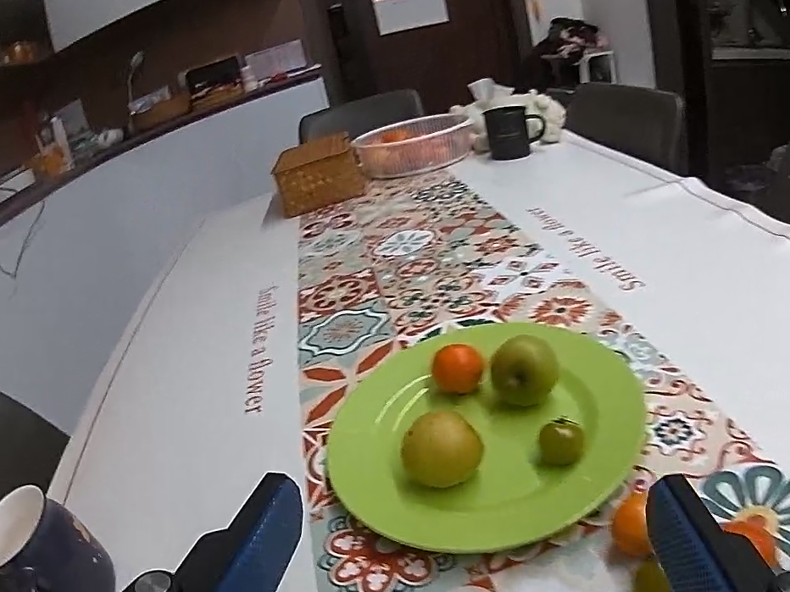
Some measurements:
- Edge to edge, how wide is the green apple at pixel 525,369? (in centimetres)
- ~4.8 centimetres
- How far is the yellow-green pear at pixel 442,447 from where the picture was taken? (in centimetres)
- ~29.7 centimetres
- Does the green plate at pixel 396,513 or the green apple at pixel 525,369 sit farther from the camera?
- the green apple
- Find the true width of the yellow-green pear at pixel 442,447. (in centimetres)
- ~5.0 centimetres
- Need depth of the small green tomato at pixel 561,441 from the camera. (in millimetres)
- ~313 millimetres
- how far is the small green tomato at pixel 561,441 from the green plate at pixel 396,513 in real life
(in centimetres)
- ~11.0 centimetres
